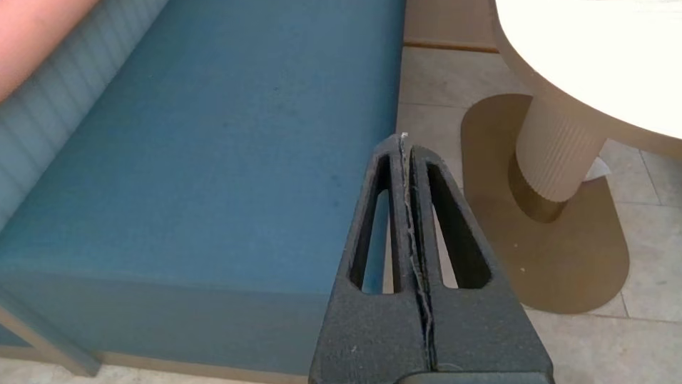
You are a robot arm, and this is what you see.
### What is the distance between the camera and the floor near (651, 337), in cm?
In this image, the depth of the floor near (651, 337) is roughly 103.4cm.

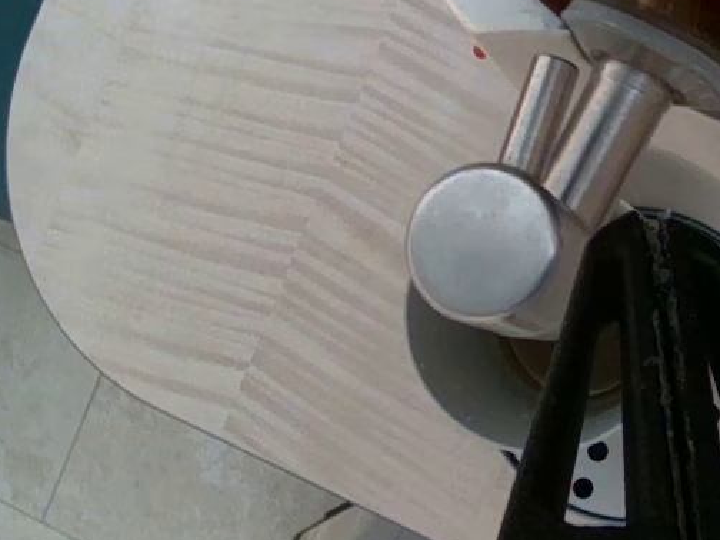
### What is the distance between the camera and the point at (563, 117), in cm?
In this image, the depth of the point at (563, 117) is roughly 15.3cm.

